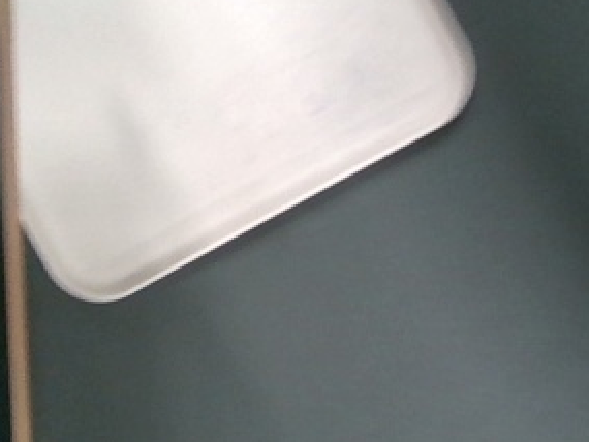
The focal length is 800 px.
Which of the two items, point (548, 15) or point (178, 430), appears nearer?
point (548, 15)

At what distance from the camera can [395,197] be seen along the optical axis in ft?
1.543

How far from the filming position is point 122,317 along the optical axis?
488 mm

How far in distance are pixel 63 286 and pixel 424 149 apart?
0.229 meters

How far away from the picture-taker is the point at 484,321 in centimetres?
47.0

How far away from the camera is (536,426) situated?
0.472 metres

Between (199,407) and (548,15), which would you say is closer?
(548,15)

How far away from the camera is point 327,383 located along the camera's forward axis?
480 mm

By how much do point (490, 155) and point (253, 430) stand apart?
8.57 inches

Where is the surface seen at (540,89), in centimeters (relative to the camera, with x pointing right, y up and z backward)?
(14.6, 7.8, -45.9)

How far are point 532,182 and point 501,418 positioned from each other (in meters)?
0.143

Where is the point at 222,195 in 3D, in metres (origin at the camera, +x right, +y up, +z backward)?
(-0.042, 0.015, -0.478)

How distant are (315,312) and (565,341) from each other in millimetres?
151

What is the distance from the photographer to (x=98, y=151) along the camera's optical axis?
18.98 inches

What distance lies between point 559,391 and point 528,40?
0.212 meters

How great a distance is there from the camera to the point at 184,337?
48.6 cm

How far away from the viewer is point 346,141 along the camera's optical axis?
1.542 feet

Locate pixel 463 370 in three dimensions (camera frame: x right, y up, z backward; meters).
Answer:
(0.102, -0.090, -0.473)

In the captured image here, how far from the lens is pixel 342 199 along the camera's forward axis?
0.473 metres

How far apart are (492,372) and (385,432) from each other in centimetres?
7.4
